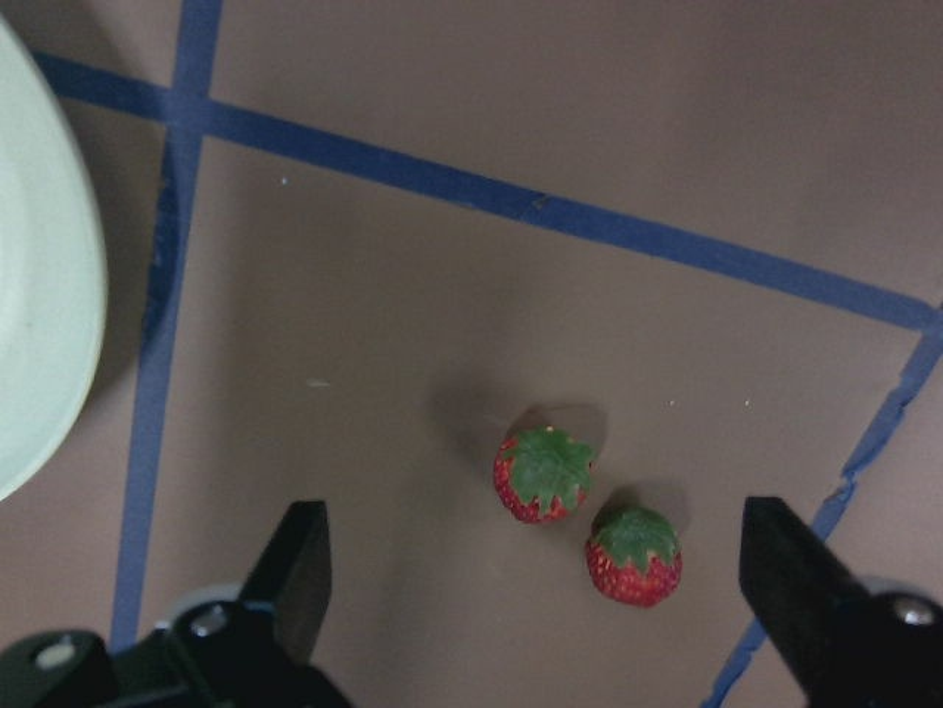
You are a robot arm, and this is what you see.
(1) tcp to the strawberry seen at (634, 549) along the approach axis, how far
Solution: Estimated 5.9 centimetres.
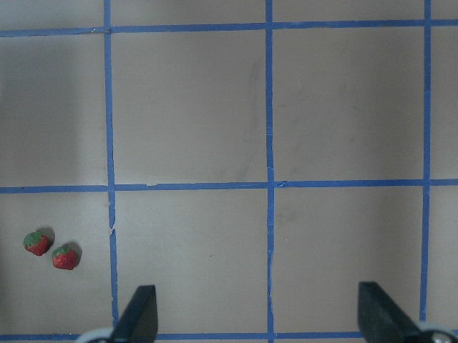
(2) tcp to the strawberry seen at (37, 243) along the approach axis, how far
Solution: Estimated 31.4 centimetres.
